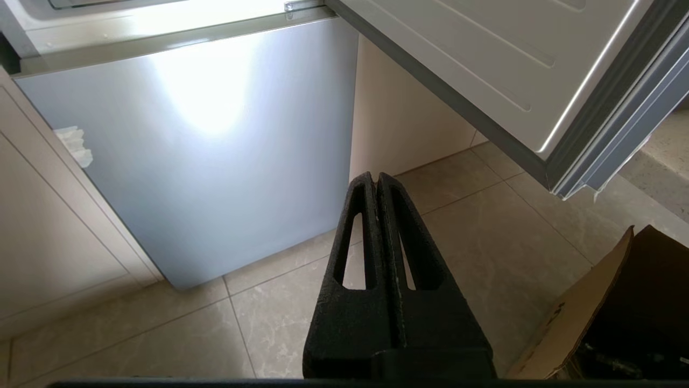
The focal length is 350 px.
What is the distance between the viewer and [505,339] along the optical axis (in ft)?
3.423

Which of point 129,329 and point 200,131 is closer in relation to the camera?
point 200,131

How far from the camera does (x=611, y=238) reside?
1.271 meters

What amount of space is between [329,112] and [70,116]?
1.681 feet

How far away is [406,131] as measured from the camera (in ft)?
3.799

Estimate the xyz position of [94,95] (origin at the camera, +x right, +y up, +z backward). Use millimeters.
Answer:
(-431, 171, -583)

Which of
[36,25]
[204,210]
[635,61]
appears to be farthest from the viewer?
[204,210]

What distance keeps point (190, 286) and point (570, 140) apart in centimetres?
106.4

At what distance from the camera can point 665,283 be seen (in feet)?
2.725

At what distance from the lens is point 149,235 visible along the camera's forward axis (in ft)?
2.795

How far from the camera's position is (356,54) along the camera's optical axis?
2.563ft

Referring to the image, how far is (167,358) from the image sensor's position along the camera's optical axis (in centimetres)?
98.3

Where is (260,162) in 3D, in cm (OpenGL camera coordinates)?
(-21.6, 8.2, -86.0)

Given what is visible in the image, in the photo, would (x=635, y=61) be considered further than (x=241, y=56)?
No

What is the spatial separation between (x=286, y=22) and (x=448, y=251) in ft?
2.957

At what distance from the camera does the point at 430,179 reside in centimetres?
143.5

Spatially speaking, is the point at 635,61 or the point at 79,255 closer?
the point at 635,61

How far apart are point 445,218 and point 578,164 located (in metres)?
0.946

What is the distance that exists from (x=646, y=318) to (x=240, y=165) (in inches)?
44.06

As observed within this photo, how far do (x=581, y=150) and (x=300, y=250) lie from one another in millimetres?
972

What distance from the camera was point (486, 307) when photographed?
3.612ft

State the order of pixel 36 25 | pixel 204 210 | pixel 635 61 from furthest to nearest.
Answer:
pixel 204 210
pixel 36 25
pixel 635 61

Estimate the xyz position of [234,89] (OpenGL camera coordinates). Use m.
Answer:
(-0.227, 0.214, -0.695)
